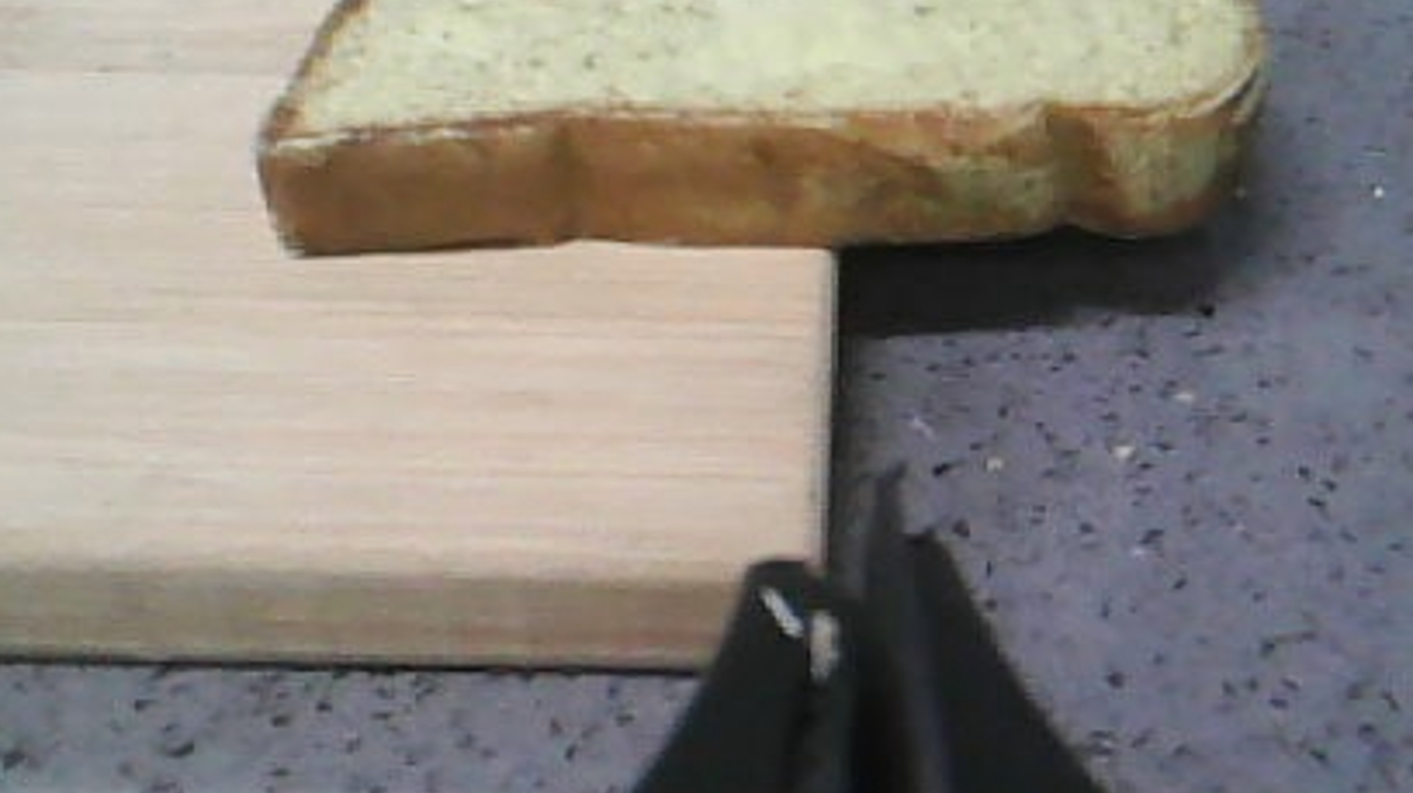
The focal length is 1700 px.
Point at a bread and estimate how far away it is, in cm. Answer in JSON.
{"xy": [780, 32], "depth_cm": 25.4}
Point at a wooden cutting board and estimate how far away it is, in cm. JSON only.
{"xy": [143, 296], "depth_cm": 22.4}
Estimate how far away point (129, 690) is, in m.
0.187
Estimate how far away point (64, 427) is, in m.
0.201
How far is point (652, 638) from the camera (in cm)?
18.7
